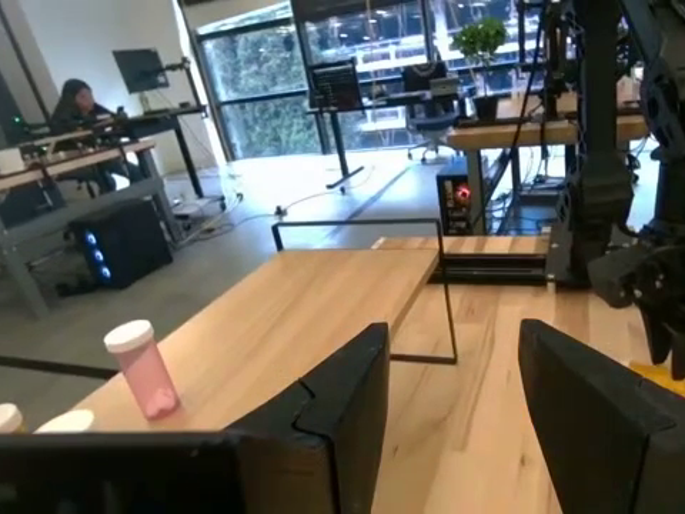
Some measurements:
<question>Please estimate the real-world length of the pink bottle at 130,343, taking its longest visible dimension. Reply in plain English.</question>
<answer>Around 0.066 m, longest side.</answer>
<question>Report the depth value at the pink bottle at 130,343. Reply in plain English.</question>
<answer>I'd say 0.279 m.</answer>
